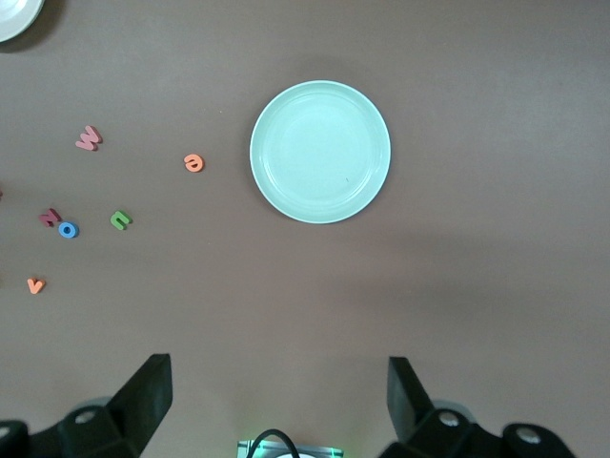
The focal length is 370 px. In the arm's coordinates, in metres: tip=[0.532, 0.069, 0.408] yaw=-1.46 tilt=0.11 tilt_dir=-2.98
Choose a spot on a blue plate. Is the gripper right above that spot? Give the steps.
Blue plate: pixel (320, 137)
Where the gripper would land: (295, 209)
Error right in the image ≈ 0.037 m
Error up in the image ≈ 0.105 m
Image right, in the arm's axes = (cos(yaw), sin(yaw)) = (cos(-1.46), sin(-1.46)) = (0.111, -0.994)
Image up, in the arm's axes = (-sin(yaw), cos(yaw)) = (0.994, 0.111)
Move = error right * image right + error up * image up = 0.037 * (0.111, -0.994) + 0.105 * (0.994, 0.111) = (0.108, -0.025) m
Goal = tip + move = (0.532, 0.069) + (0.108, -0.025) = (0.640, 0.044) m
Distance to move = sqrt(0.108^2 + (-0.025)^2) = 0.111 m
Lined up (within 0.02 m)? 0.111 >= 0.02, so no
